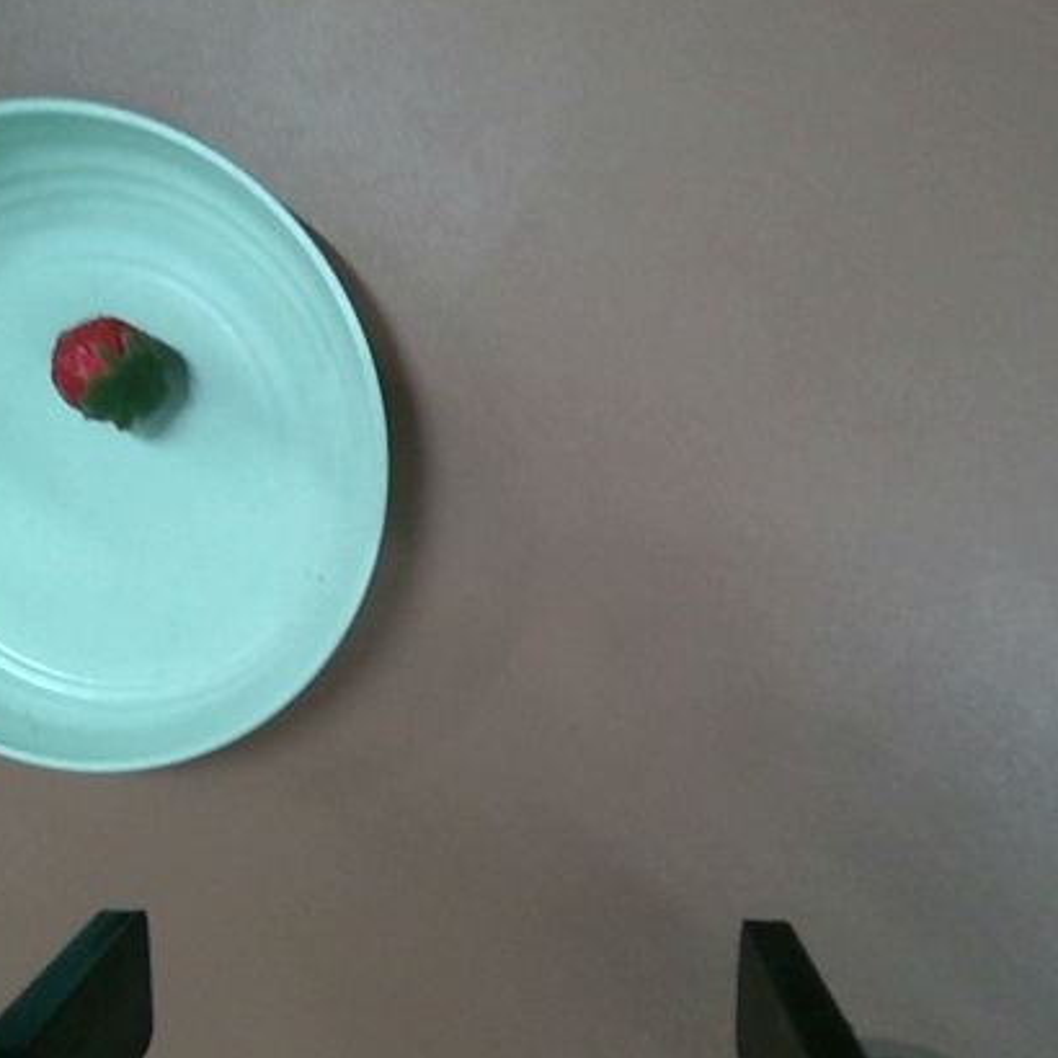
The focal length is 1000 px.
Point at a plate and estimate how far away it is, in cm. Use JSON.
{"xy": [63, 574], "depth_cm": 32.6}
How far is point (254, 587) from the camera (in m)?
0.319
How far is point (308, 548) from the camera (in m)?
0.313
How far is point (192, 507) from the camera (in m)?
0.317
